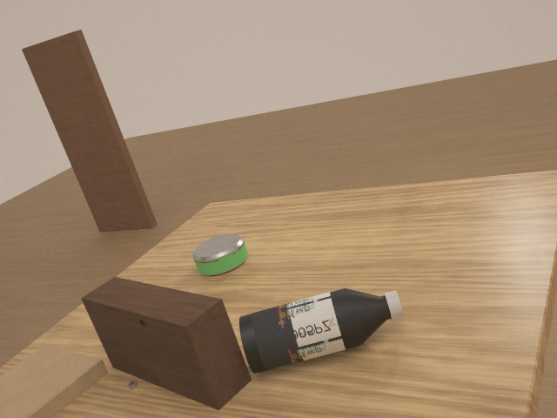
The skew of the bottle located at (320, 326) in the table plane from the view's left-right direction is 2 degrees.
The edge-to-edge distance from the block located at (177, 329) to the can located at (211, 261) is 0.170m.
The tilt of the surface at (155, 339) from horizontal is 90 degrees.
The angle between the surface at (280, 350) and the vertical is 3 degrees.
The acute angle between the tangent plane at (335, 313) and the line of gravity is 46 degrees.
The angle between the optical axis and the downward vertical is 70 degrees.
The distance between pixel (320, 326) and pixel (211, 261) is 0.331m.
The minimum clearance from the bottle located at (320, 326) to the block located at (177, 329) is 0.005m.
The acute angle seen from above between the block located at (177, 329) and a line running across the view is 41 degrees.
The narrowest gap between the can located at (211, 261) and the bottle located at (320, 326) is 0.240m.
